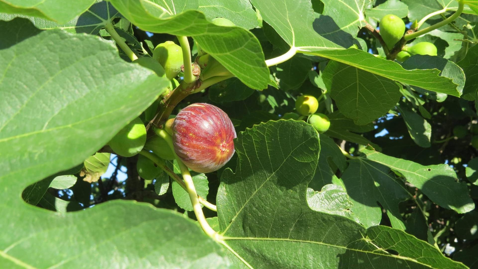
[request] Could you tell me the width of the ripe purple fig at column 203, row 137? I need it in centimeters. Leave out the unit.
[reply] 4.8
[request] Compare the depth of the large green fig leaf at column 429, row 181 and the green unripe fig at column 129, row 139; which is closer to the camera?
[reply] green unripe fig
